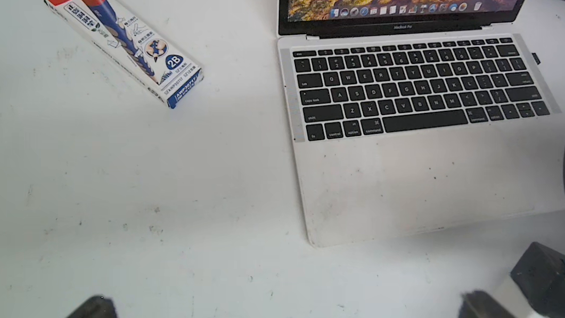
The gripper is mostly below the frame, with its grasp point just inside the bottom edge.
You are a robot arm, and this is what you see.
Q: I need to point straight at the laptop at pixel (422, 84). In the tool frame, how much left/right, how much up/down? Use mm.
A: 145 to the right / 71 down
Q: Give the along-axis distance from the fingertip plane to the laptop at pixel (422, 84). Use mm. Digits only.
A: 301
